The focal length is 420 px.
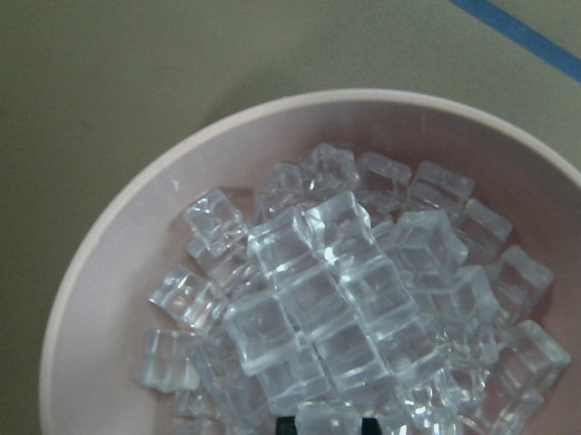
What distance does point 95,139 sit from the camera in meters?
0.22

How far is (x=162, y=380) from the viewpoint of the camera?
0.18 m

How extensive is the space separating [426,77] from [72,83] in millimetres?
182

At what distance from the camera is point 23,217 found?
0.22m

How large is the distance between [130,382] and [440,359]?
129mm

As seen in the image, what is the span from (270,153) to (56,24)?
0.14m

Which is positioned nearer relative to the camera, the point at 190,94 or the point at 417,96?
the point at 417,96

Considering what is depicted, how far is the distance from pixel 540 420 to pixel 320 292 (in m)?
0.11

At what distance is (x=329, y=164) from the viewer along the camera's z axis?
17.2 centimetres

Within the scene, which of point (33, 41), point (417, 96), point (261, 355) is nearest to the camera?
point (417, 96)

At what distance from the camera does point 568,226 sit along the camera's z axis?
0.14m

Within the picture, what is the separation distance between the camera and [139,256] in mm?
162

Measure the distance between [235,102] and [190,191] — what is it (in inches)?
3.10

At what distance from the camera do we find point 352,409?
0.523 feet

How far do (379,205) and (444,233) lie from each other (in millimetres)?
28

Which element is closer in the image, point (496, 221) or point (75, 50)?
point (496, 221)

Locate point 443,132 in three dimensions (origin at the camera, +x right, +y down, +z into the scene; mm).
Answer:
(51, -28, 140)

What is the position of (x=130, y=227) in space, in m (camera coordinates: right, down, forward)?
(-0.054, 0.004, 0.141)

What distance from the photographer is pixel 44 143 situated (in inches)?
8.60

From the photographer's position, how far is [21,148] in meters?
0.22

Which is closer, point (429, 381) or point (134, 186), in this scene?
point (134, 186)

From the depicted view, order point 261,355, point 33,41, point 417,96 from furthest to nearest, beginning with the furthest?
point 33,41 > point 261,355 > point 417,96

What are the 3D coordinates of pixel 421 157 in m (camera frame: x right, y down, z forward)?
(0.052, -0.023, 0.166)
